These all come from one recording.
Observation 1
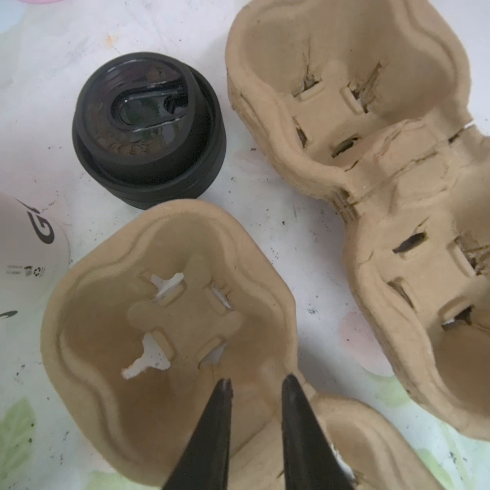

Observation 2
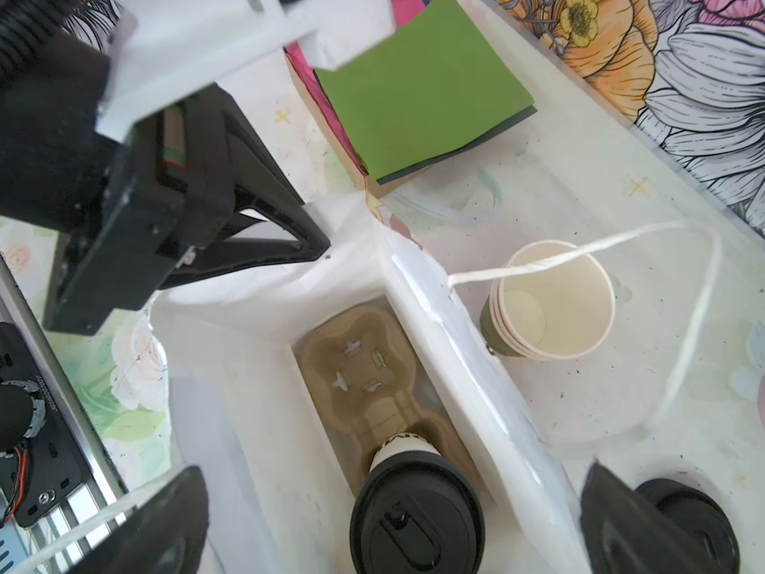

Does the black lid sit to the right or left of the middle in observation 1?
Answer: left
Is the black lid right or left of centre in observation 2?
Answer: right
